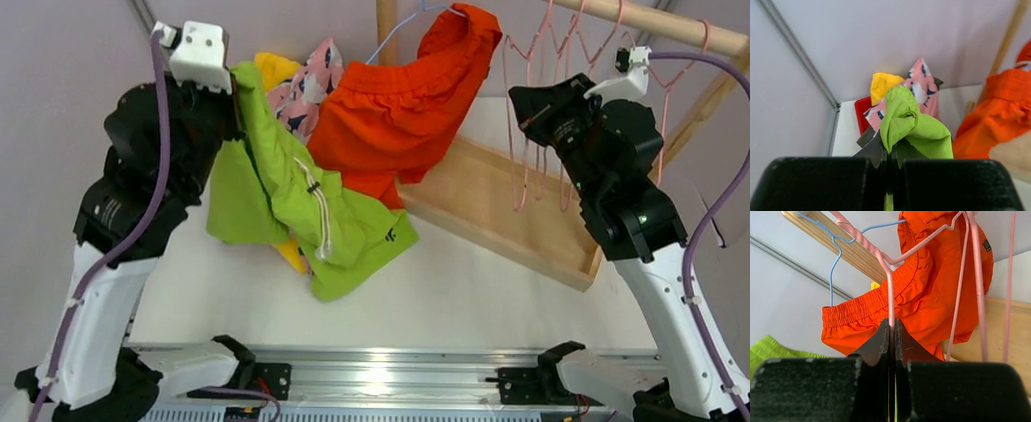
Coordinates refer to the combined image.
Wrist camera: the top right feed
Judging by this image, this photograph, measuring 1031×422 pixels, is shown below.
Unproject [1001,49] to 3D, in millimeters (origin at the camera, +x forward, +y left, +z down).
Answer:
(349, -232, -116)

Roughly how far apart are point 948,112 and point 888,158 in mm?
682

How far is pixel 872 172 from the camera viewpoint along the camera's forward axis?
0.135 feet

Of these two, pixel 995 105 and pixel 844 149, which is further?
pixel 844 149

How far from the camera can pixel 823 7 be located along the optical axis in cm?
51.5

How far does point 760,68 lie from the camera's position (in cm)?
46.6

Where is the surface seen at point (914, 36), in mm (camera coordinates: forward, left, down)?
(594, -85, -240)

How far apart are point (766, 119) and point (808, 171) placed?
0.54 m

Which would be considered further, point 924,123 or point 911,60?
point 911,60

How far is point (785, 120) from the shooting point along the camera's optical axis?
52.6 cm

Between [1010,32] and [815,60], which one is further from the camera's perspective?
[815,60]

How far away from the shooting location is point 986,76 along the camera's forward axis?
750 mm

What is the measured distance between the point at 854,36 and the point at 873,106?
0.26 m

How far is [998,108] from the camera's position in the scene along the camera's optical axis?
1.135 feet

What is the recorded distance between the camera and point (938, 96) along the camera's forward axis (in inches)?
24.03

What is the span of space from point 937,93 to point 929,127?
0.51m

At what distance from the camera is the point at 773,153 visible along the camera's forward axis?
1.539ft
